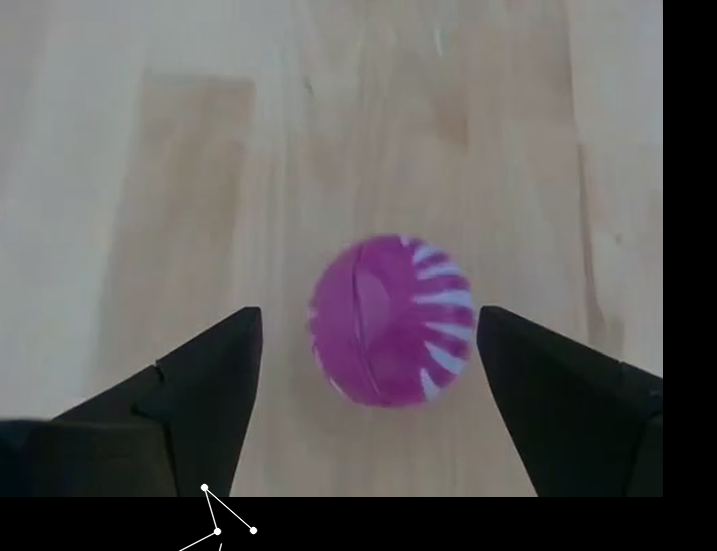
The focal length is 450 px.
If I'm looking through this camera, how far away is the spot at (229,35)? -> Approx. 20.1 centimeters.
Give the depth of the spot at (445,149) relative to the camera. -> Approx. 19.0 centimeters.
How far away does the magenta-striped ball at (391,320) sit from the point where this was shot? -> Approx. 13.0 centimeters.
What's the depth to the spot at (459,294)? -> Approx. 13.2 centimeters.
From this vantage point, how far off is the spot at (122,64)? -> Approx. 19.6 centimeters.
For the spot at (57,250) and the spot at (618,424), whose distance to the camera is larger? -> The spot at (57,250).
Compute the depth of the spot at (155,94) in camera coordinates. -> Approx. 19.3 centimeters.
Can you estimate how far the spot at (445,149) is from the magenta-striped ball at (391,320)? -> Approx. 9.2 centimeters.
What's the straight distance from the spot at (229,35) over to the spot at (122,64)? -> Approx. 4.9 centimeters.
